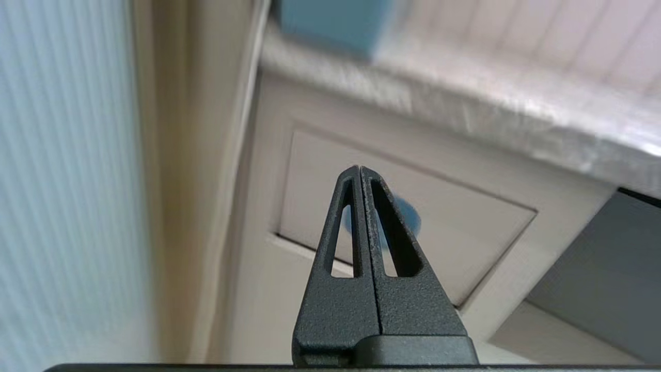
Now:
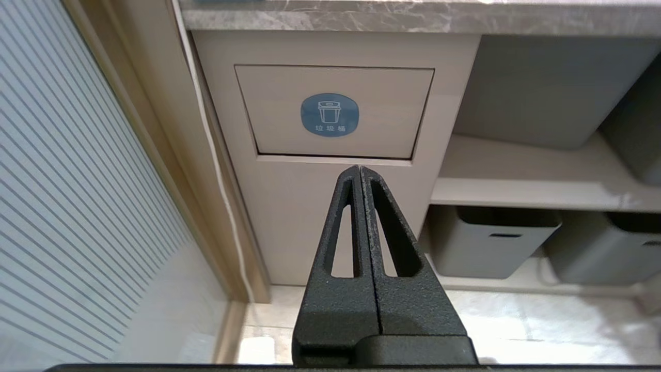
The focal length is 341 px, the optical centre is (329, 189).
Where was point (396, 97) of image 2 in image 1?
[473, 229]
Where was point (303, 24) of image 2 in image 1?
[402, 103]
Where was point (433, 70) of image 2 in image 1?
[534, 212]
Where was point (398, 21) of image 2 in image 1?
[524, 139]
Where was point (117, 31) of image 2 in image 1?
[176, 36]
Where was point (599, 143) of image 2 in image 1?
out of view
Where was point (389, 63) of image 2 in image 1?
[483, 185]
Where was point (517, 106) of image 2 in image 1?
[592, 284]
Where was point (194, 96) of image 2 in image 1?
[232, 142]
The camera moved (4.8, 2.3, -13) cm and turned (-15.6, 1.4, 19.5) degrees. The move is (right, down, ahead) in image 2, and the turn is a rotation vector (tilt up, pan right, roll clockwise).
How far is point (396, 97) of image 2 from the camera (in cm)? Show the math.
Same point in image 1: (473, 229)
Lens distortion: small
Without the rotation = (473, 229) rotated by (15.6, -1.4, -19.5) degrees = (456, 87)
Parallax in x = 456 − 396 = 60 px
Pixels from centre = 456 − 329 = 127 px
Depth = (focal length × move right − pixels from centre × move ahead) / parallax = (341 × 4.8 − 127 × (-13)) / 60 = (1636.8 − (-1651)) / 60 = 3287.8 / 60 = 54.8 cm
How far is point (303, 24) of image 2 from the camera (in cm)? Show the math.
Same point in image 1: (402, 103)
Lens distortion: small
Without the rotation = (402, 103) rotated by (15.6, -1.4, -19.5) degrees = (348, -25)
Parallax in y = -25 − 24 = -49 px
Pixels from centre = -25 − 189 = -214 px
Depth = (focal length × move down − pixels from centre × move ahead) / parallax = (341 × 2.3 − (-214) × (-13)) / (-49) = (784.3 − 2782) / (-49) = -1997.7 / (-49) = 40.8 cm
